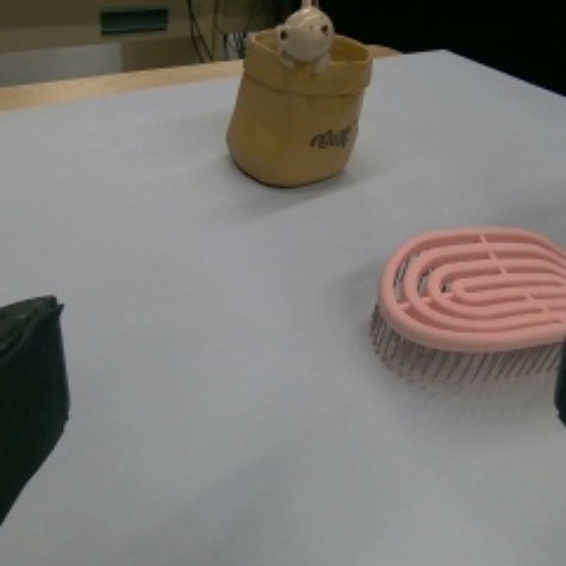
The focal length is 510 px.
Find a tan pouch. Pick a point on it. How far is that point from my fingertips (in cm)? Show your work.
Where the fingertips would meet: pixel (301, 317), depth ≈ 11.4 cm
Tan pouch: pixel (300, 109), depth ≈ 29.2 cm
Ahead = object depth − fingertip depth = 29.2 − 11.4 = 17.8 cm
Right of the fingertips ≈ 1.5 cm
Down from the fingertips ≈ -10.7 cm
Distance = √(ahead² + right² + down²) = √(17.8² + 1.5² + (-10.7)²) = 20.8 cm
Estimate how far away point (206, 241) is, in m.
0.272
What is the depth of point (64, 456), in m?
0.168
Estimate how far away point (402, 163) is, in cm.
37.8
